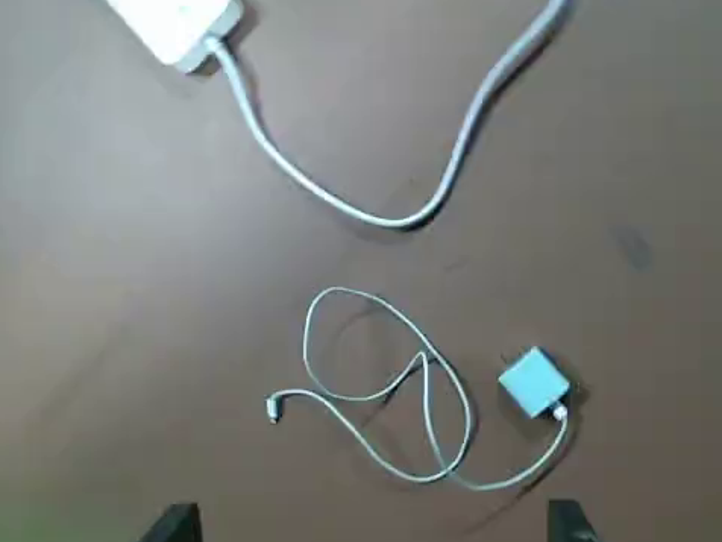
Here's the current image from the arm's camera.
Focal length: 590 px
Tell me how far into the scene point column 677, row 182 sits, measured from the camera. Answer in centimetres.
The depth is 46.1 centimetres.

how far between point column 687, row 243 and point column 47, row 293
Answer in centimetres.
Somewhere around 62.1 centimetres.

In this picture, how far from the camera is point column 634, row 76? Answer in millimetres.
Maybe 472 millimetres.

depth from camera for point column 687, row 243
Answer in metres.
Depth: 0.458 metres.

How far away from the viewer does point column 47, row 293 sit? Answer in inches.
That's 25.2 inches.

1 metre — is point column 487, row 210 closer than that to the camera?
yes

